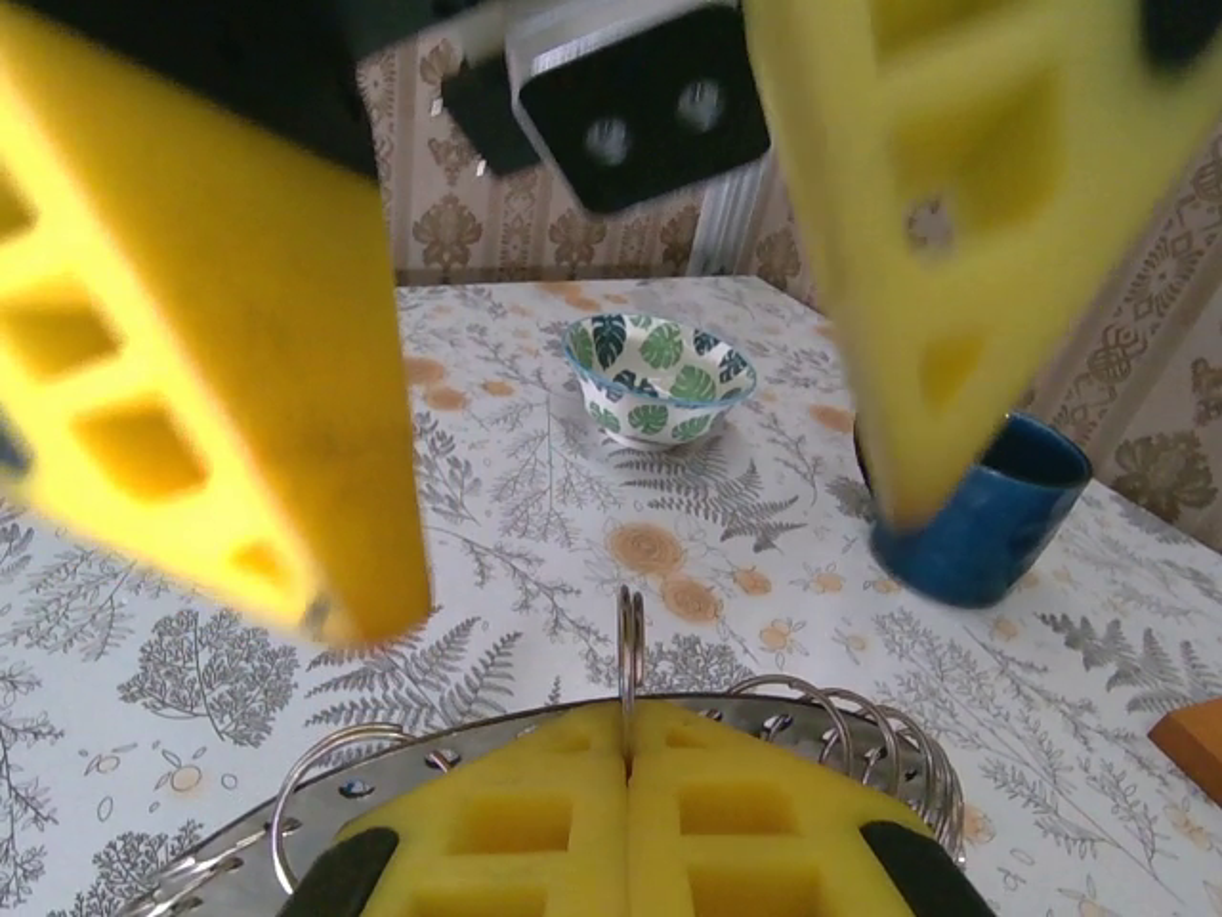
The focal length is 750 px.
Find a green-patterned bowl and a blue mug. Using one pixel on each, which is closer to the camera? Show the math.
Green-patterned bowl: at (659, 375), depth ≈ 51.7 cm
Blue mug: at (974, 518), depth ≈ 36.3 cm
Comparison: 36.3 < 51.7
Answer: blue mug
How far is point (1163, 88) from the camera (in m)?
0.047
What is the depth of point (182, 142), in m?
0.064
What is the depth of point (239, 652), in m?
0.291
